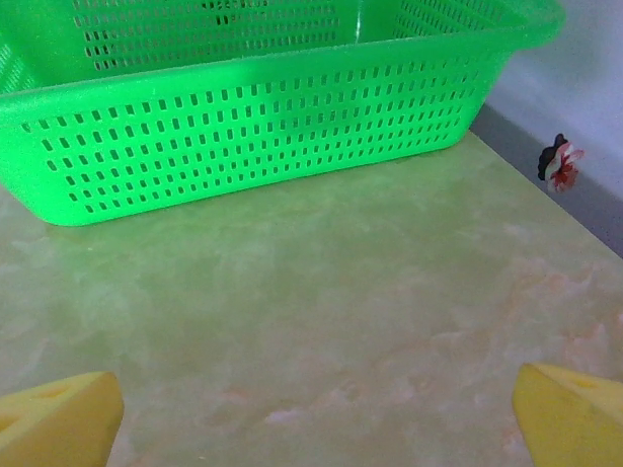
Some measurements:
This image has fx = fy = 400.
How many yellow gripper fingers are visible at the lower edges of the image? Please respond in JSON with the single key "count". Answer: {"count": 2}
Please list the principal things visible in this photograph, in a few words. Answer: Green basket, marbled surface, yellow gripper fingers, small red-and-dark object
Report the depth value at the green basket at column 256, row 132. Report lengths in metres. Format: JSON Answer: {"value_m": 0.217}
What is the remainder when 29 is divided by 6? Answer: The remainder is 5.
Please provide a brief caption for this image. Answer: Perforated basket on a marbled surface
